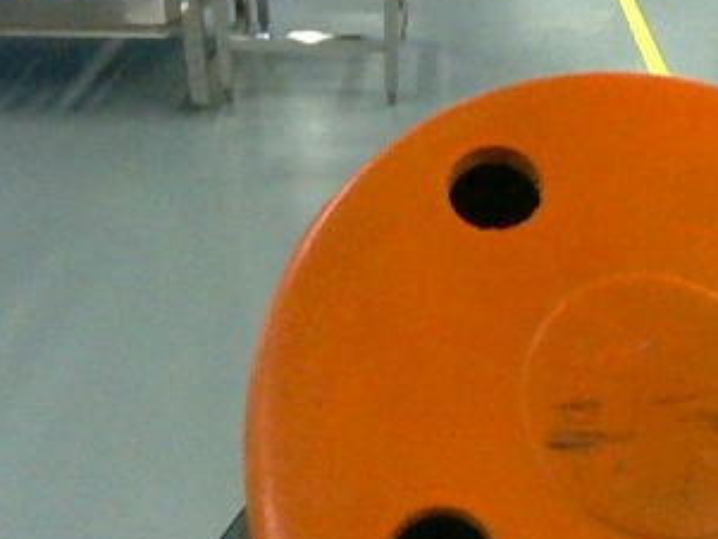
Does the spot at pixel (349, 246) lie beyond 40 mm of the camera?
yes

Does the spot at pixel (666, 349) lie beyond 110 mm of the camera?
no

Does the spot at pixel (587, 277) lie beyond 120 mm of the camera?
no

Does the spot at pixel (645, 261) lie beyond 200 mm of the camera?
no

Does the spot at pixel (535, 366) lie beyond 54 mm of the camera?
yes

